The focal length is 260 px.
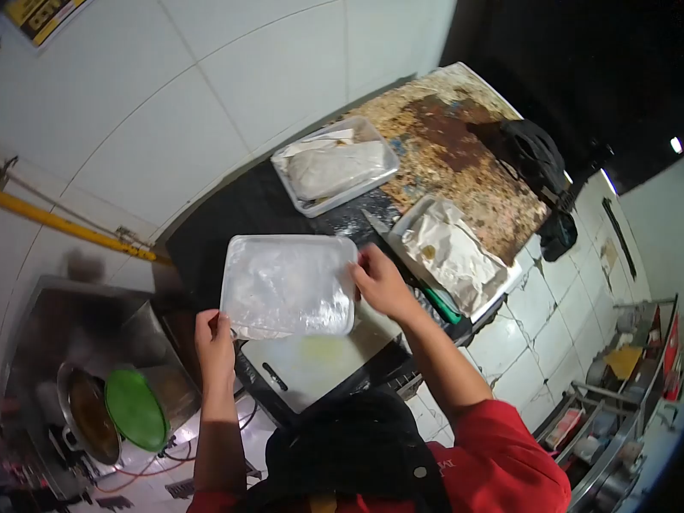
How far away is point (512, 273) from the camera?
0.590 meters

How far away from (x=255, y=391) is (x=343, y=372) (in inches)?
7.94

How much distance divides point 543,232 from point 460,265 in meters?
1.747

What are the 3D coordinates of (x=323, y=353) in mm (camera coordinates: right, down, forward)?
(-37, 202, 525)

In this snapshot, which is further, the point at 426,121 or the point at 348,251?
the point at 426,121

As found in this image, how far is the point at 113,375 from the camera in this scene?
53.6 cm

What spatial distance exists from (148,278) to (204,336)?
2.541ft

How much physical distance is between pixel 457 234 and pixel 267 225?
1.406 feet

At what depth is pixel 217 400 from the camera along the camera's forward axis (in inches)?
13.33

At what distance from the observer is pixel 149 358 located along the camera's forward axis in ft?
2.445

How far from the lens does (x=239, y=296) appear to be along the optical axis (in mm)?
451

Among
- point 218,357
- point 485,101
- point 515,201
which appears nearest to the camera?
point 218,357

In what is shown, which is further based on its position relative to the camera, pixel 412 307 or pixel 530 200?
pixel 530 200

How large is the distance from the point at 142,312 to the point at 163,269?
239 mm

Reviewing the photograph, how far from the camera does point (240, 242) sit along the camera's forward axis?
1.541 feet

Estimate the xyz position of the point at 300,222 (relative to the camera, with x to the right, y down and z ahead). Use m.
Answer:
(-0.092, -0.077, 0.580)

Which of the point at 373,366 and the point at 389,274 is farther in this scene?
the point at 373,366

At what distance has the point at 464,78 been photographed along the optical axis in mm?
693

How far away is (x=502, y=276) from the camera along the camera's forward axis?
0.514 meters

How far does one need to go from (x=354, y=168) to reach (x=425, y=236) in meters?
0.200

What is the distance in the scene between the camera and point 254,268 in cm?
45.8

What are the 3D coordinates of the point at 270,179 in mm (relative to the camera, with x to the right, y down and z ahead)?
(-162, -179, 572)

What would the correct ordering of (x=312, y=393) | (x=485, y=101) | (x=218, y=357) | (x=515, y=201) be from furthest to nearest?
(x=485, y=101) > (x=515, y=201) > (x=312, y=393) > (x=218, y=357)
